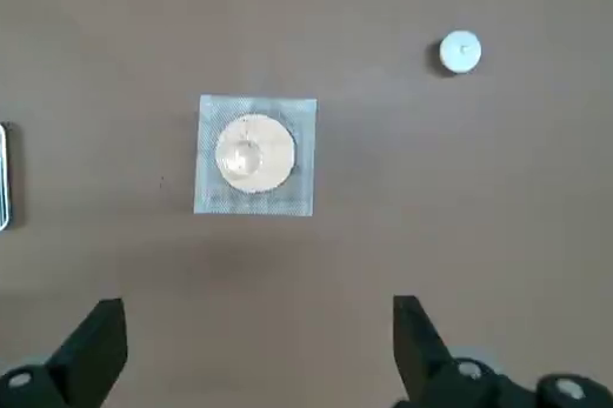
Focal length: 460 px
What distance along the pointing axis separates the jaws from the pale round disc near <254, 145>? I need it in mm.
326
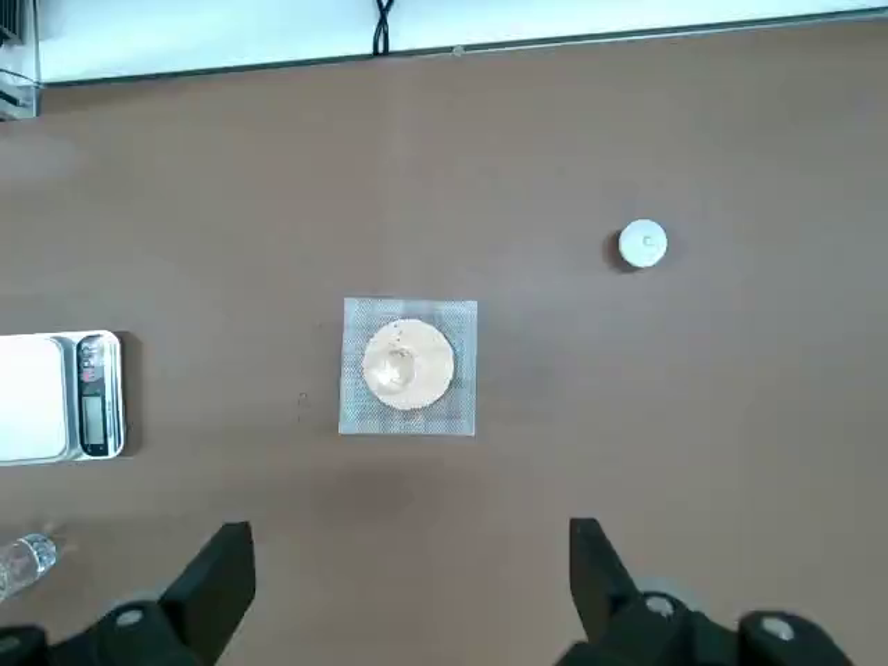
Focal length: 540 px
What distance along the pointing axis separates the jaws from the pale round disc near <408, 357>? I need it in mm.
337
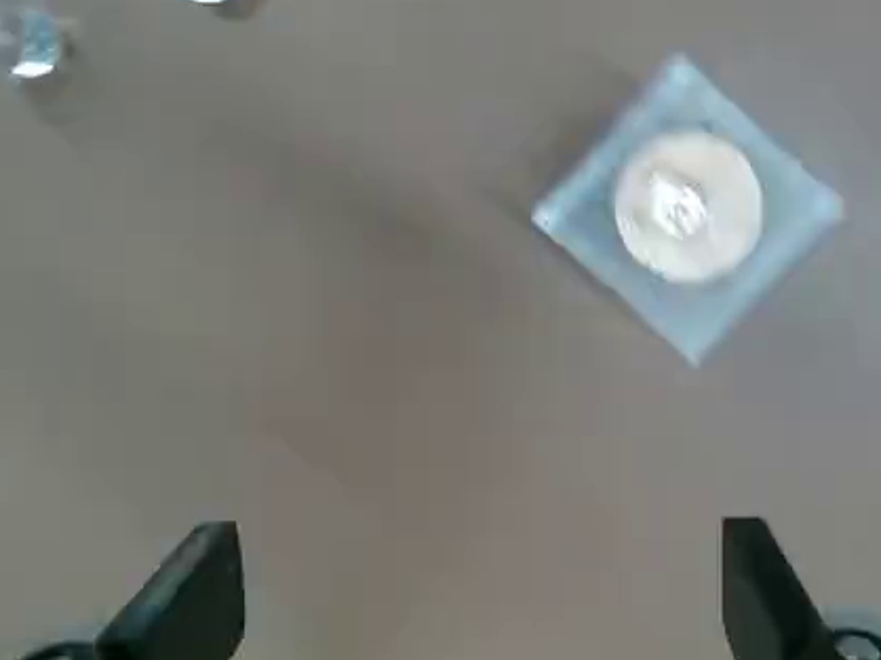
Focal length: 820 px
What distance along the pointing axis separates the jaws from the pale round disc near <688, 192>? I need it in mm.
310
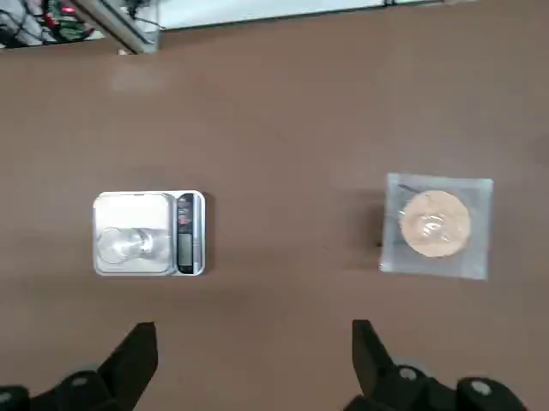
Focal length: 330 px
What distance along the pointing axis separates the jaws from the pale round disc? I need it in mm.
256
